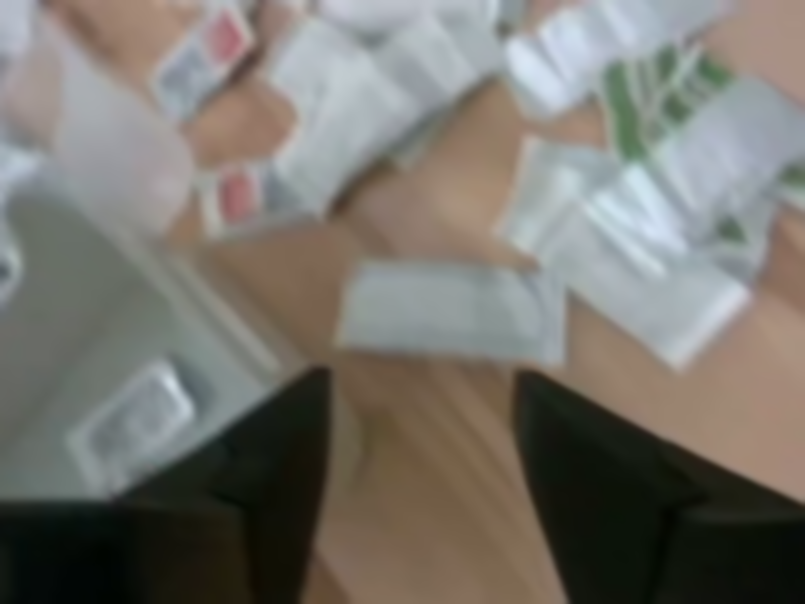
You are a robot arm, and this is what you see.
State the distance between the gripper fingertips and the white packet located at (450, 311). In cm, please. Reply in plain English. Measured from the fingertips, the white packet located at (450, 311) is 9.6 cm away.
